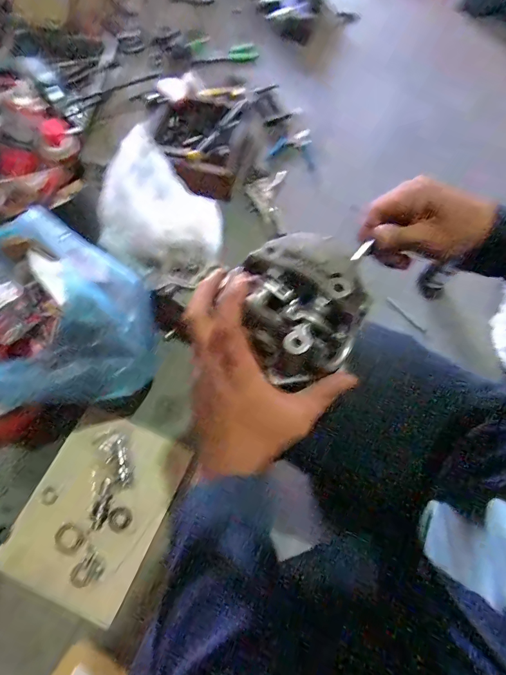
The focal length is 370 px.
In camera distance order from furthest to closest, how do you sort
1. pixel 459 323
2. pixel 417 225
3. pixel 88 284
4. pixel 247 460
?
pixel 459 323 → pixel 88 284 → pixel 417 225 → pixel 247 460

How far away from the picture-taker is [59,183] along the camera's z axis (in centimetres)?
67.4

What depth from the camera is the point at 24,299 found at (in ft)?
1.761

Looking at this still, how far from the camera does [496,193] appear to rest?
4.859 ft

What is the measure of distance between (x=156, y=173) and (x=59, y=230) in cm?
27.4

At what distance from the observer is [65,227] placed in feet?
1.934

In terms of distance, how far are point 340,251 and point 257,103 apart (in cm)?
88.9

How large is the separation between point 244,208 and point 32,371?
592mm

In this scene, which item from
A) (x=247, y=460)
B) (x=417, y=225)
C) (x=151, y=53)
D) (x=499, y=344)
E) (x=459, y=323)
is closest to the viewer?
(x=247, y=460)

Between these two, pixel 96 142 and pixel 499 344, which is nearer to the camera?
pixel 499 344

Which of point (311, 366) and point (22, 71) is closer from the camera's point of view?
point (311, 366)

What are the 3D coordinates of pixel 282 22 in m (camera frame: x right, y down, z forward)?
(0.104, -1.097, 1.289)

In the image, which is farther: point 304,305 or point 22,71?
point 22,71

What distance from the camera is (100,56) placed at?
3.406ft

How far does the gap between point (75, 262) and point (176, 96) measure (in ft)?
2.011

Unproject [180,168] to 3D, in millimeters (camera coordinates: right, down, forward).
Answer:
(-164, -382, 836)

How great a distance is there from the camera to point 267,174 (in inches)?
38.11

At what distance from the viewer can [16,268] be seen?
54.0 centimetres

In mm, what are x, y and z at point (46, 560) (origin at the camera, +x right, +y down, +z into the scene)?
(-341, 368, 611)

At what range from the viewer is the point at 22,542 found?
614mm

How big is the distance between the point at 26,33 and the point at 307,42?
0.898m

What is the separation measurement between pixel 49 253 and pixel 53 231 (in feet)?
0.122

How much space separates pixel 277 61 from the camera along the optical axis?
1.469m
